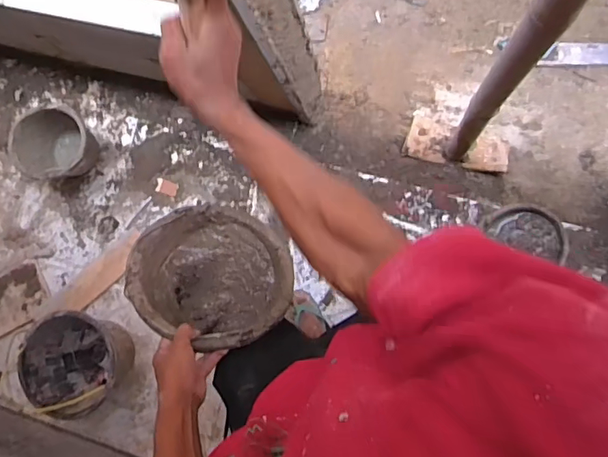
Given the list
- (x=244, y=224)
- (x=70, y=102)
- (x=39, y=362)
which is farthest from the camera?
(x=70, y=102)

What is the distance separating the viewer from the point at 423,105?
151.2 centimetres

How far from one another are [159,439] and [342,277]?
0.30 meters

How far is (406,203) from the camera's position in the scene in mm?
1423

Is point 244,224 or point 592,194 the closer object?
point 244,224

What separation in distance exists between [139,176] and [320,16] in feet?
2.57

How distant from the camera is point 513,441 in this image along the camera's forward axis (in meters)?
0.21

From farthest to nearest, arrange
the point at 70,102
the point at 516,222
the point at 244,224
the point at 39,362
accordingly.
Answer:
the point at 70,102, the point at 39,362, the point at 516,222, the point at 244,224

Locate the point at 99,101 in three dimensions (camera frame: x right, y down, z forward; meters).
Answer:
(-0.639, -0.395, 1.553)

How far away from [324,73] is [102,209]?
0.80 m

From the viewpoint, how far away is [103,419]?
150.1cm

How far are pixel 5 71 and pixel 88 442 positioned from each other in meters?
1.18

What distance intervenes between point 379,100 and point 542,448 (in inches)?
55.29

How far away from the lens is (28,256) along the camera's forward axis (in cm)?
154.8

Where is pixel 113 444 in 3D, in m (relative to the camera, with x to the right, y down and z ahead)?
(-0.572, 0.645, 1.490)

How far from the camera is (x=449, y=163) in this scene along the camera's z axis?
1401 mm

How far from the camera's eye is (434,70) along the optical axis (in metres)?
1.55

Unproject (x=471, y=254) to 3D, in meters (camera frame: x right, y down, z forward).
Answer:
(0.108, 0.017, 0.323)

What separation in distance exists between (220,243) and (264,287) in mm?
107

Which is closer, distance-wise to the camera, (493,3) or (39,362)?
(39,362)

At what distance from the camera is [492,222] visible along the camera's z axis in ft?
4.13

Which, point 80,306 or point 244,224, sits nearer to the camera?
point 244,224

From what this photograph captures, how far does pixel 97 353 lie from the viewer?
144.3 cm
